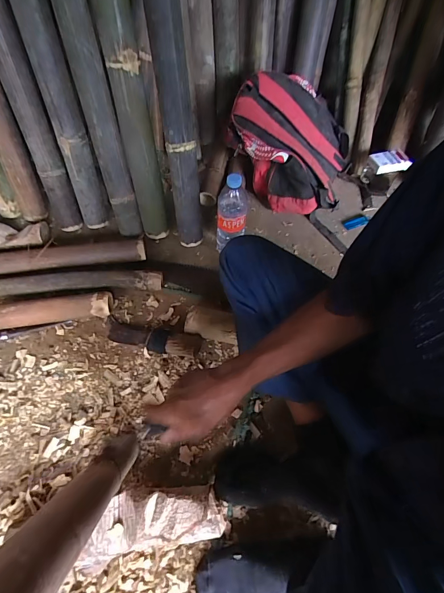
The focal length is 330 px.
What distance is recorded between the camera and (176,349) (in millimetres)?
689

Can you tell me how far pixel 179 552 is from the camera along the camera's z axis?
543 millimetres

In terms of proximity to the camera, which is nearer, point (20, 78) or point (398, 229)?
point (398, 229)

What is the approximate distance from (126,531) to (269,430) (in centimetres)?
29.1

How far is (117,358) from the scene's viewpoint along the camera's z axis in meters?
0.725

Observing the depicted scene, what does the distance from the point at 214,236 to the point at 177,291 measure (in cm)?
19.4

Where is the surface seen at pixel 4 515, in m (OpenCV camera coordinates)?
(-0.364, 0.367, 0.558)

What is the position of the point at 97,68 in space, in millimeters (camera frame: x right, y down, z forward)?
(-242, -443, 645)

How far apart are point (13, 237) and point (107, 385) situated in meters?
0.470

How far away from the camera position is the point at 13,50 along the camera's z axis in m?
0.642

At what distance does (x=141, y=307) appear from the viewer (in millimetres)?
790

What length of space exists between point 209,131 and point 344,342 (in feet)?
2.872

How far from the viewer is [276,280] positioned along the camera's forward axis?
1.781 ft

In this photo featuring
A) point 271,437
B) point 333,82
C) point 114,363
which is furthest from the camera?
point 333,82

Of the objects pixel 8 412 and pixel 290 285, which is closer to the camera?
pixel 290 285

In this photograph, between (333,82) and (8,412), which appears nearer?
(8,412)

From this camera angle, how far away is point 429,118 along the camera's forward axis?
953 millimetres

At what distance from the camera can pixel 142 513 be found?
1.682ft

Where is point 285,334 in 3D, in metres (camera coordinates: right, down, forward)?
(0.085, 0.052, 0.451)

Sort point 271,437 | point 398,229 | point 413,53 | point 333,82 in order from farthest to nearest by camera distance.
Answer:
point 333,82, point 413,53, point 271,437, point 398,229

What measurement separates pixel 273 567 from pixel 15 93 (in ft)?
3.179

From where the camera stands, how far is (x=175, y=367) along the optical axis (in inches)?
28.06

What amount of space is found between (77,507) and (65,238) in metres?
0.746
